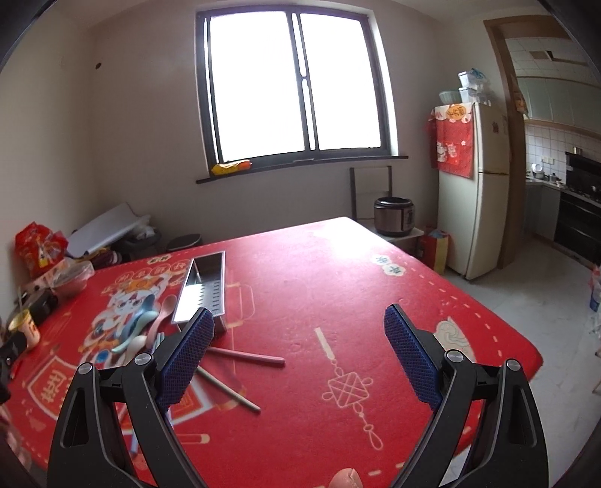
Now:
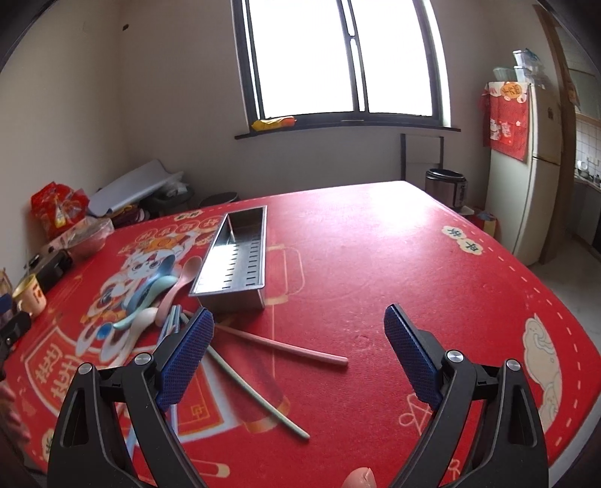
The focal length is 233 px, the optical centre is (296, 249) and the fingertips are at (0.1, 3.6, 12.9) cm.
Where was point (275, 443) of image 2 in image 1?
[238, 416]
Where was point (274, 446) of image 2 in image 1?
[237, 418]
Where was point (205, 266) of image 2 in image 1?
[180, 302]
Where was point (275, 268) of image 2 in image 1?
[232, 300]
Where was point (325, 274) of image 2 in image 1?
[270, 303]
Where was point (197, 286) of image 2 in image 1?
[176, 317]
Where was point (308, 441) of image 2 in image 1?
[260, 412]
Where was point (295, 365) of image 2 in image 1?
[249, 366]
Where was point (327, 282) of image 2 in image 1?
[272, 308]
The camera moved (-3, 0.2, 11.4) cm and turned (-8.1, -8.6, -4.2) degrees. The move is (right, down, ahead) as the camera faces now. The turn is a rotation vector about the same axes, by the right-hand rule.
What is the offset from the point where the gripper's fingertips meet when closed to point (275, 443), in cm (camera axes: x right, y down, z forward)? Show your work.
Match in image 1: (238, 416)
Lens distortion: too large to triangulate
Depth by eye: about 14.1 cm
Right of the camera: about -1.7 cm
Down from the camera: about 15.9 cm
Offset = (right, down, depth) - fingertips = (-1.7, 15.9, 14.1) - (0.1, 3.6, 12.9) = (-1.8, 12.3, 1.2) cm
Would closing now pinch that exact spot? no
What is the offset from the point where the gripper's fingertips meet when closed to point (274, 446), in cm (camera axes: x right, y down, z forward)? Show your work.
Match in image 1: (237, 418)
Lens distortion: too large to triangulate
Depth by eye: about 13.8 cm
Right of the camera: about -1.8 cm
Down from the camera: about 16.1 cm
Offset = (right, down, depth) - fingertips = (-1.8, 16.1, 13.8) - (0.1, 3.6, 12.9) = (-1.9, 12.5, 0.9) cm
Would closing now pinch that exact spot? no
